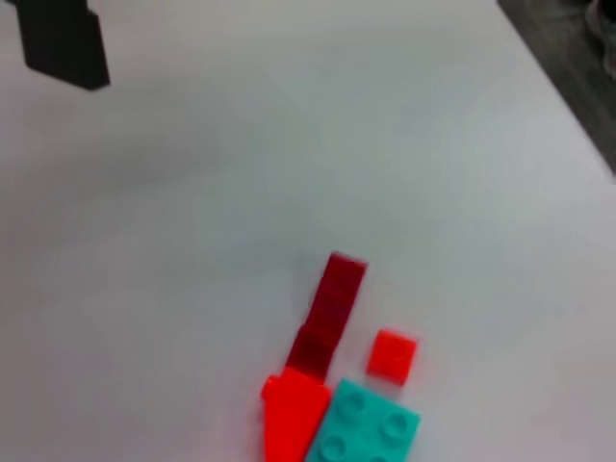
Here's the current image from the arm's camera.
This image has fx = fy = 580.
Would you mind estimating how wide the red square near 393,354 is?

Close to 1.6 centimeters.

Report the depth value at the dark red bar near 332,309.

It's roughly 22.4 centimeters from the lens.

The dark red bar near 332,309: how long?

About 4.8 centimeters.

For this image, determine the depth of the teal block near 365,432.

Its depth is about 20.2 centimeters.

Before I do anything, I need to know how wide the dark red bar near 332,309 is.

1.5 centimeters or so.

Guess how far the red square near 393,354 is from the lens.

The camera is 21.7 centimeters from the red square near 393,354.

